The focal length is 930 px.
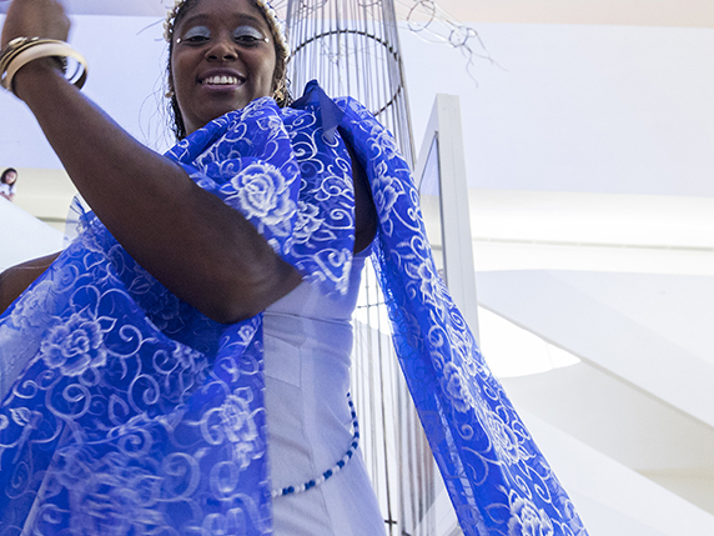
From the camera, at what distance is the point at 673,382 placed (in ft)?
22.3

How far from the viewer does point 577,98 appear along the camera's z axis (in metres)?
6.88

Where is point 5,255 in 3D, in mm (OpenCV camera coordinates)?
(-2338, -78, 5927)

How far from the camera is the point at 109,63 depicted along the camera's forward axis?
22.7ft

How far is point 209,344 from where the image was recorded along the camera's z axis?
2.21ft

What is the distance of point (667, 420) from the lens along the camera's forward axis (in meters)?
9.64

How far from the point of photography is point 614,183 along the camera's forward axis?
668 cm

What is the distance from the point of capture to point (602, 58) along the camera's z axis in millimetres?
6948

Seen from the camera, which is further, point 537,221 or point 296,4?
point 537,221

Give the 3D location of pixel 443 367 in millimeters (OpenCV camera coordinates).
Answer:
(61, 73, 704)

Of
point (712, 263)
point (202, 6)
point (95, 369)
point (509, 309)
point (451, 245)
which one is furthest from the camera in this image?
point (712, 263)

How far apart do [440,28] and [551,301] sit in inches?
86.7

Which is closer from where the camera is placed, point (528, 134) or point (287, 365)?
point (287, 365)

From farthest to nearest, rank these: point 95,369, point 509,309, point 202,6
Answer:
point 509,309 > point 202,6 > point 95,369

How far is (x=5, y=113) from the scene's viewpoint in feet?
22.6

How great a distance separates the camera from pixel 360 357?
74.8 inches

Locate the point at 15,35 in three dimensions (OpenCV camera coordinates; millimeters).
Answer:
(-247, -169, 640)

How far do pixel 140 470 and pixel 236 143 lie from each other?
0.90 ft

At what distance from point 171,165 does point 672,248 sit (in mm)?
7686

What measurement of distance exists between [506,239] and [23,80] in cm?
733

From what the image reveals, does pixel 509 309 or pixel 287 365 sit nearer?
pixel 287 365

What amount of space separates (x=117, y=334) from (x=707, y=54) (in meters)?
7.05

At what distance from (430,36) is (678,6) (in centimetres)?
240
